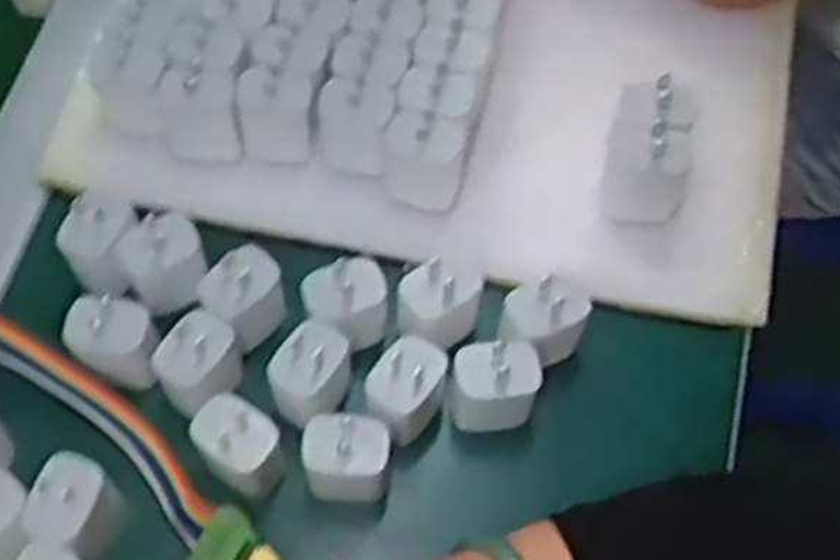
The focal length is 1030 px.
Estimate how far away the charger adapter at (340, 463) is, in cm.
50.0
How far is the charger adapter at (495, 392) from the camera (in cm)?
51.6
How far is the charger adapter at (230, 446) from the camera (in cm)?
50.6
